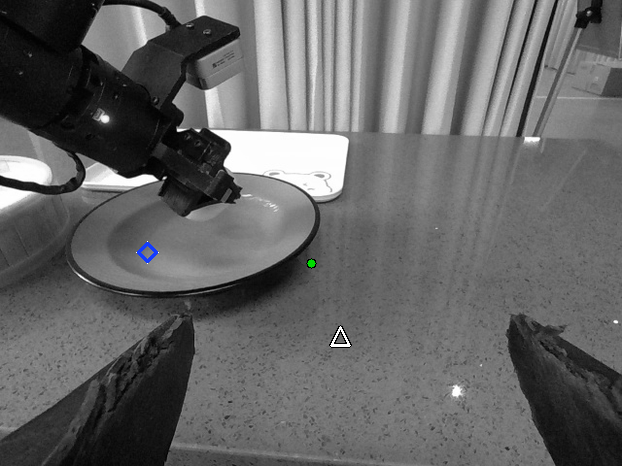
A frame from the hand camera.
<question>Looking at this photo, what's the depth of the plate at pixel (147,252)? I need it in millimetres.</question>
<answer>361 millimeters.</answer>
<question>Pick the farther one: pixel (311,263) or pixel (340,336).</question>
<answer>Pixel (311,263).</answer>
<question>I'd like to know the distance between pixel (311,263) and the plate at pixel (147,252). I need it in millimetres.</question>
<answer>156 millimeters.</answer>
